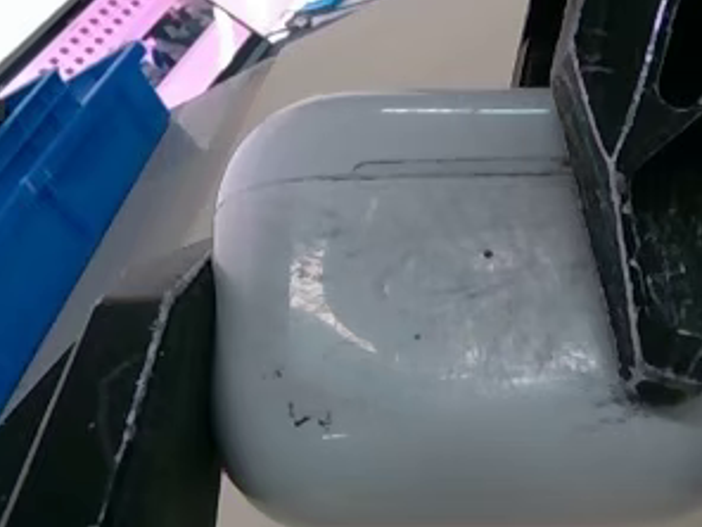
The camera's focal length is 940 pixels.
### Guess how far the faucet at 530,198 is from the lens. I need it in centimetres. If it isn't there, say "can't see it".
can't see it

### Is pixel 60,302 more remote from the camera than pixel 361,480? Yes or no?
yes

